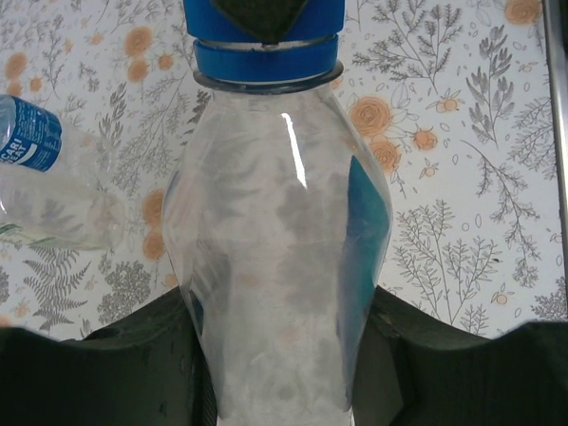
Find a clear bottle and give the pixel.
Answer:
(275, 245)

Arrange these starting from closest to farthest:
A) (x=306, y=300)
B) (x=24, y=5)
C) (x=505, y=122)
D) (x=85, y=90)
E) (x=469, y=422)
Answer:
(x=469, y=422) < (x=306, y=300) < (x=505, y=122) < (x=85, y=90) < (x=24, y=5)

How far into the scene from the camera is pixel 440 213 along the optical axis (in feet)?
1.042

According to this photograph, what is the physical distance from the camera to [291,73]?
67 mm

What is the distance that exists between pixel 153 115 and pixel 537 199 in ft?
1.278

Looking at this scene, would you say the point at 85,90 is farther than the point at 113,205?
Yes

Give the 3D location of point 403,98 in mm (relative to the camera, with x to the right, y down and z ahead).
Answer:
(110, -106, 346)

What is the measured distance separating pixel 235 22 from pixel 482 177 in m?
0.307

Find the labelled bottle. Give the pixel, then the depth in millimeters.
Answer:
(24, 136), 326 millimeters

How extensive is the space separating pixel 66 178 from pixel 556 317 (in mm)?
465

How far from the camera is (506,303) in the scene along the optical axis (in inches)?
11.46

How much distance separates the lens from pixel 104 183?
0.428 m

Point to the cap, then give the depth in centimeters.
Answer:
[265,50], 6.4 centimeters

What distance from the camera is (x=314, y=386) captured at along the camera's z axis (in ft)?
0.317

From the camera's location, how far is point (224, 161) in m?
0.076

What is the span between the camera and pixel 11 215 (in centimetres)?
29.9

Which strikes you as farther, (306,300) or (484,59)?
(484,59)

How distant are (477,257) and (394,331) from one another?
10.38 inches

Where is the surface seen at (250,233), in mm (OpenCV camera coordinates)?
(-7, 4, 74)

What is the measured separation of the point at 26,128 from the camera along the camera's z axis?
0.327 m
